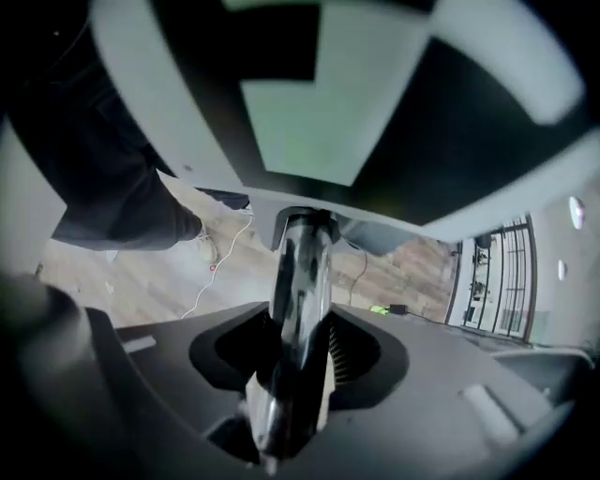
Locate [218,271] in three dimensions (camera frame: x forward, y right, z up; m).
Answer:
(0.740, -0.468, -0.205)

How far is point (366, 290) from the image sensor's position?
88.1 cm

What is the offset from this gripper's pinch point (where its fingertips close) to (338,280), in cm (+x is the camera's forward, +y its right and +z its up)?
(74.6, 26.0, -23.1)

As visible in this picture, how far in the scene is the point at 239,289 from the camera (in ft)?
2.436

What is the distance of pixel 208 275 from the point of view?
745mm

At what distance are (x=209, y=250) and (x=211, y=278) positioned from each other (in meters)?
0.178

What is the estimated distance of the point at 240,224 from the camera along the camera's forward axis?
789 millimetres

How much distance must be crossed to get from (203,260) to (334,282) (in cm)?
80.2

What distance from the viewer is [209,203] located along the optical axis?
778mm

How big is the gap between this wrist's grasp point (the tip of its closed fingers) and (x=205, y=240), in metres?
0.814

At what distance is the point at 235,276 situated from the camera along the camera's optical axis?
741 mm

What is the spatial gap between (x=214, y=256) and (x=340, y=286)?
0.787 meters

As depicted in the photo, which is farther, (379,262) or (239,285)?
(379,262)

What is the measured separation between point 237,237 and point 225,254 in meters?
0.120

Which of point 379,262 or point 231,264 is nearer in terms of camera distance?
point 231,264

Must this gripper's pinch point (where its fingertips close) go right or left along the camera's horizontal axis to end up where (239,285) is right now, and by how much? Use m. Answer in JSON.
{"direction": "left", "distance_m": 0.333}

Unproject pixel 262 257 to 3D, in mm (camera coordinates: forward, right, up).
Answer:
(784, -213, -121)

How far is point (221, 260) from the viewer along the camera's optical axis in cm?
74.0

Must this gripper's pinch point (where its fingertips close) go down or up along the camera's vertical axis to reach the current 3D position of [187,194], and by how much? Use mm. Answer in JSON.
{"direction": "up", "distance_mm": 327}

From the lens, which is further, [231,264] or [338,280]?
[338,280]

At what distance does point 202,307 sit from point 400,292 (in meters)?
1.433

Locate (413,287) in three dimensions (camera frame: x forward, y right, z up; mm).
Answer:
(976, 994, -443)

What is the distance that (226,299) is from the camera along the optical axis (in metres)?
0.733

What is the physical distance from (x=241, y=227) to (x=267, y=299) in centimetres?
44.9

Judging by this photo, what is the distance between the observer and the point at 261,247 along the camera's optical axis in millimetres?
789
